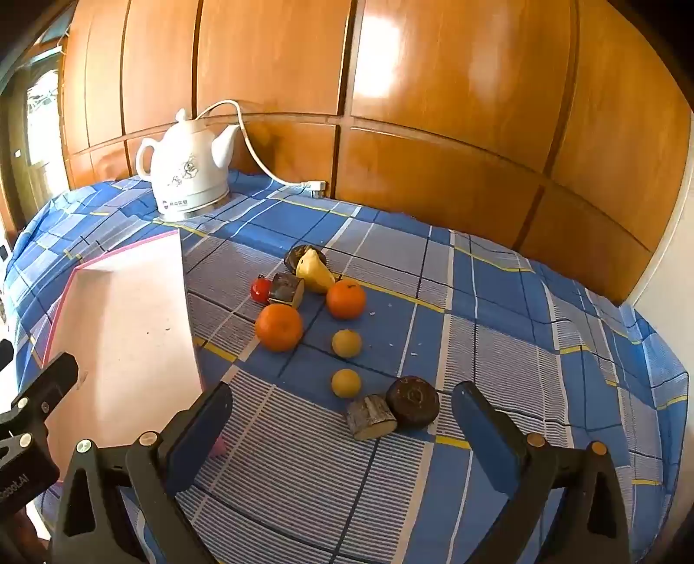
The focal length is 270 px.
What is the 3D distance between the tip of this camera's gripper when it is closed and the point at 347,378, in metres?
0.074

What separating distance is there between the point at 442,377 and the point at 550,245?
41.2 cm

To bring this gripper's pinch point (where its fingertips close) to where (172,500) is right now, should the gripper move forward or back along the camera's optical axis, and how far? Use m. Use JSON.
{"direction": "back", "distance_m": 0.086}

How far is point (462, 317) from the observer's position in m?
0.288

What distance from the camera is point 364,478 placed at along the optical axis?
0.517 ft

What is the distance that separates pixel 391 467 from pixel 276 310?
0.506 feet

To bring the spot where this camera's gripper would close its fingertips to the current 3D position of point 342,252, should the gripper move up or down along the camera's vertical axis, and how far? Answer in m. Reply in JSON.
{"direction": "up", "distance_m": 0.103}

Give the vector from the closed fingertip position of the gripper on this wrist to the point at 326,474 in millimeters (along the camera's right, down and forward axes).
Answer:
(-11, 83, 29)

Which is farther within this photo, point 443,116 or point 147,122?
point 147,122

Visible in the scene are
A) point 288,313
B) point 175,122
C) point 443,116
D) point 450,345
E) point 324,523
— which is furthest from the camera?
point 175,122

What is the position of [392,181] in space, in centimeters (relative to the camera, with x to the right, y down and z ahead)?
(9.4, -22.4, 45.2)

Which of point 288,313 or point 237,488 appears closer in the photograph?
point 237,488

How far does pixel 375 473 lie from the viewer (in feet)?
0.528

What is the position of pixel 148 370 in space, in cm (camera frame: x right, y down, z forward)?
(-17.2, 6.1, 18.7)

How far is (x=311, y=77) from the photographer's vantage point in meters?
0.353

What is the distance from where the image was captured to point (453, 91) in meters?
0.305

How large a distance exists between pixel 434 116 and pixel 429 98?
33 millimetres

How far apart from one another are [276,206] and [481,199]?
368mm

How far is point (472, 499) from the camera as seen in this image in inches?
5.62

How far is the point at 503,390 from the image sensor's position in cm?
22.0

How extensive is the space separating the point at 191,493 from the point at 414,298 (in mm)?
292

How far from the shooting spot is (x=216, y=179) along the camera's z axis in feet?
1.292

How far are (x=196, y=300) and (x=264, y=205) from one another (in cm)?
24.5

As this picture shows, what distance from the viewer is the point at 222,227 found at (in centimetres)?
36.9

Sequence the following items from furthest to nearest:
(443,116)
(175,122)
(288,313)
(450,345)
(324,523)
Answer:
(175,122), (443,116), (450,345), (288,313), (324,523)

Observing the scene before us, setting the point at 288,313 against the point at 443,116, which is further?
the point at 443,116

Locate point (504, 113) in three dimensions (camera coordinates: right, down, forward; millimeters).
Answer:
(270, -313, 295)
